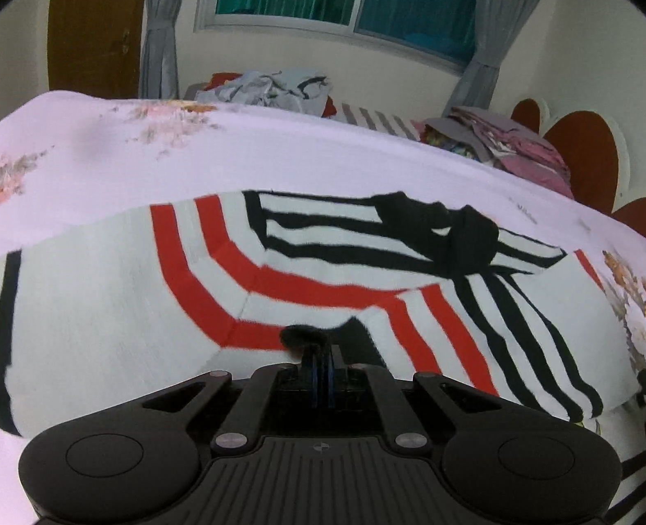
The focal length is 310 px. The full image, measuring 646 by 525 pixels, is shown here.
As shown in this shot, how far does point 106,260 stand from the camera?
176 millimetres

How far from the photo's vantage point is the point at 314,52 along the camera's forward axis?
1.411m

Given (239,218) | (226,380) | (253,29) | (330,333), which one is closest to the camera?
(226,380)

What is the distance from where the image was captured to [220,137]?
336 millimetres

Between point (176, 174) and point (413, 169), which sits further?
point (413, 169)

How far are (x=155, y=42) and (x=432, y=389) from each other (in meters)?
1.871

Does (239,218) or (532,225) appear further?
(532,225)

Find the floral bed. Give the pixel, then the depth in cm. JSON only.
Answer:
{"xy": [280, 151], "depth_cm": 33.6}

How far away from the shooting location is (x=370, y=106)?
1617 millimetres

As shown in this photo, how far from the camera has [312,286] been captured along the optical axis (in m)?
0.200

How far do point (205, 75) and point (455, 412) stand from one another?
1891 mm

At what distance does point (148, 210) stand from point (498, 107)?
2085mm

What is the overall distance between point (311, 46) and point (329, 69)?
0.567 feet

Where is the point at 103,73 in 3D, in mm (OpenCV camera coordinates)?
(-1346, -1188, 1237)

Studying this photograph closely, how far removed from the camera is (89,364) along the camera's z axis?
0.123m

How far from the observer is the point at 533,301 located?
0.237 m

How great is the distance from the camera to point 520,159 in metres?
0.877

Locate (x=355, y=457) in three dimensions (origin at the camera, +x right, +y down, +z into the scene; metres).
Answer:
(0.007, 0.040, 0.054)
